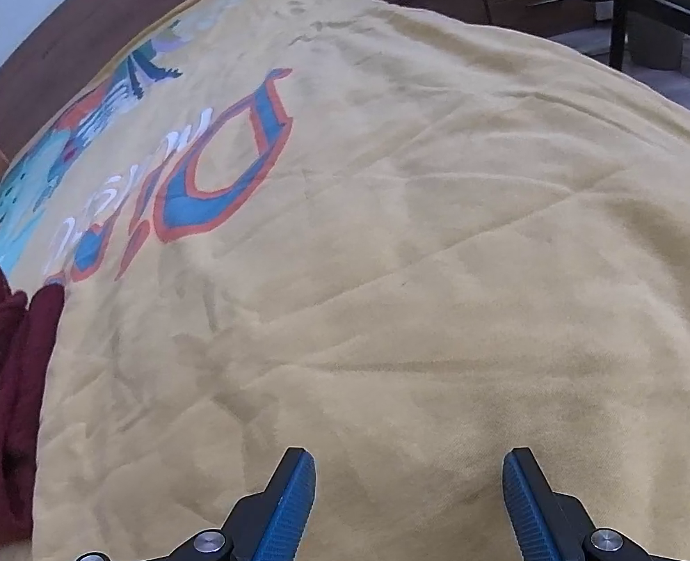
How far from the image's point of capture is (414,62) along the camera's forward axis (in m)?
0.32

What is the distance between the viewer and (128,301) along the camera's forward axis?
0.26 metres

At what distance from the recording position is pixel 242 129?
362mm

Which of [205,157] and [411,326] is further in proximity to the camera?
[205,157]

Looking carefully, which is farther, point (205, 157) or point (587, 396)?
point (205, 157)

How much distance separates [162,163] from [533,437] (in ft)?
1.38

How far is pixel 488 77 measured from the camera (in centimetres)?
26.0

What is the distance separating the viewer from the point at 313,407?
5.95 inches

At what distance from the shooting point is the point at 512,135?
0.21 meters

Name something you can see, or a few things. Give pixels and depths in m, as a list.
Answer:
- yellow printed bedspread (490, 285): 0.155 m

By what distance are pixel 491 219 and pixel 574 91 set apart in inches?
4.87

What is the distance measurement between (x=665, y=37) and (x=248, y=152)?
133.3 centimetres

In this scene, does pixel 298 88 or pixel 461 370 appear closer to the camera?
pixel 461 370

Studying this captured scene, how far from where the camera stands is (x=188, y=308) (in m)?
0.22

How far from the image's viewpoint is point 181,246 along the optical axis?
26.7 cm

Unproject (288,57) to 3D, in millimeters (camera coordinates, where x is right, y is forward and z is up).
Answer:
(-79, 487, 281)

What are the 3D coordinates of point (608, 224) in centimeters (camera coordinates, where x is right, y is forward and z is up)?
(10.5, 15.0, 2.6)
